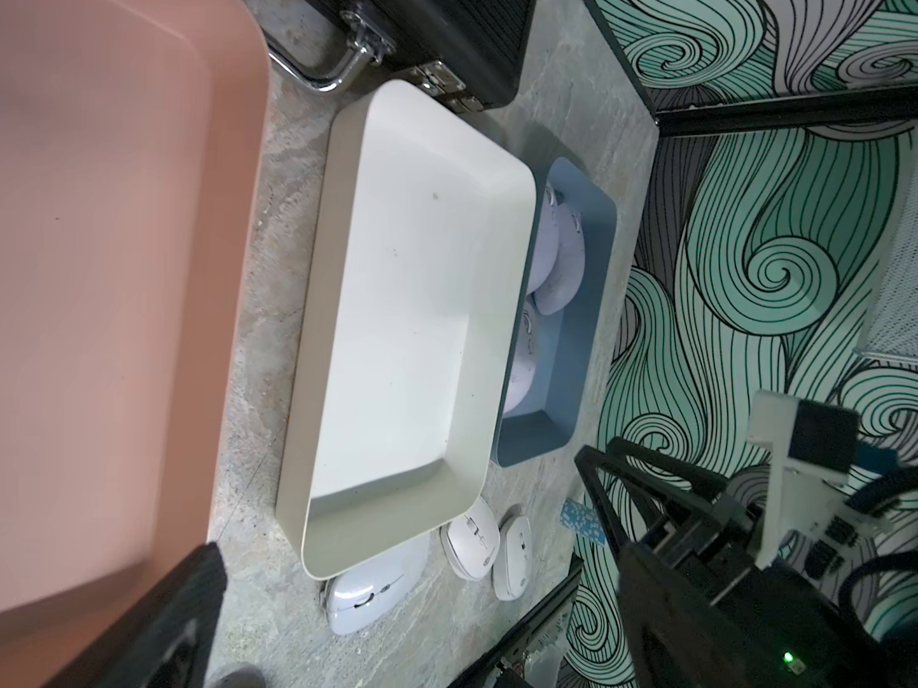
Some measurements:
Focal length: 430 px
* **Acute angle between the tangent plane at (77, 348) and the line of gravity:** 90°
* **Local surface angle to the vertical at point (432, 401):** 90°
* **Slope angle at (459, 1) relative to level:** 1°
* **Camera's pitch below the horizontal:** 35°
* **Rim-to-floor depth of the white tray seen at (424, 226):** 3.7 cm
